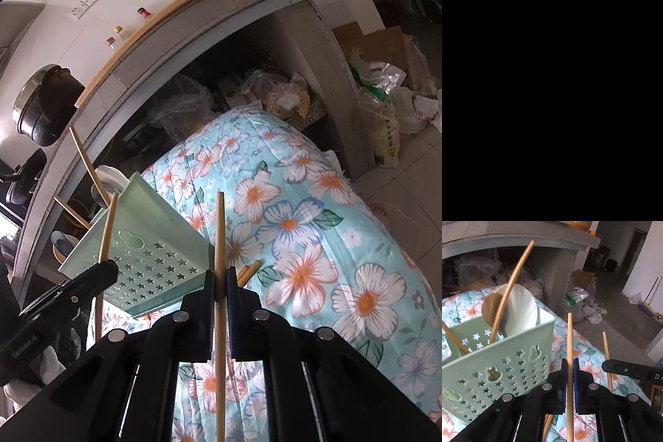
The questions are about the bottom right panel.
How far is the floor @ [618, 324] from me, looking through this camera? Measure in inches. about 54.3 in
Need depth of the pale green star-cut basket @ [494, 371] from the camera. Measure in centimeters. about 12.8 cm
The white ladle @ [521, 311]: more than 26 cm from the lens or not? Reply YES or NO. NO
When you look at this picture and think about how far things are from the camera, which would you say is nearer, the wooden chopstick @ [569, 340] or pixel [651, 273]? the wooden chopstick @ [569, 340]
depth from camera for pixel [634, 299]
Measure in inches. about 81.7 in
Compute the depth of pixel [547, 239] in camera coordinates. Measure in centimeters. about 40.3 cm
